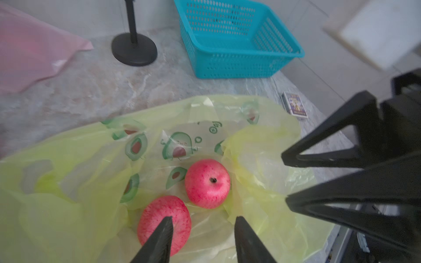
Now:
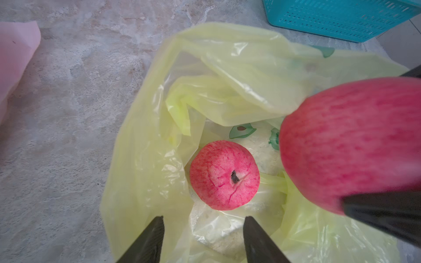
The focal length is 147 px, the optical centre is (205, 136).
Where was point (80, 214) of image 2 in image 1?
out of view
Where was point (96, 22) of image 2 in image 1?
[47, 108]
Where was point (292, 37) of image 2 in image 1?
[217, 84]
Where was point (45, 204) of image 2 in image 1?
out of view
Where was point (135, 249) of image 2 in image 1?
on the gripper
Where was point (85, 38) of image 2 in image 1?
[38, 124]
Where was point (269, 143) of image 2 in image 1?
hidden
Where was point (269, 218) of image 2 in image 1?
[213, 235]
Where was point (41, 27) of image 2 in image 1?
out of view
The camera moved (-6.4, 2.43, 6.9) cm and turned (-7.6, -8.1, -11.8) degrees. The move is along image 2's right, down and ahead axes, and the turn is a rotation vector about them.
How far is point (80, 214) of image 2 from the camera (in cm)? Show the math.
In image 1: out of view, so can't triangulate
Estimated depth ≈ 15.9 cm
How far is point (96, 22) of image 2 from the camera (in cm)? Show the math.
In image 1: (47, 108)
Lens distortion: small, but non-square pixels can throw off triangulation
Estimated depth ≈ 22.7 cm
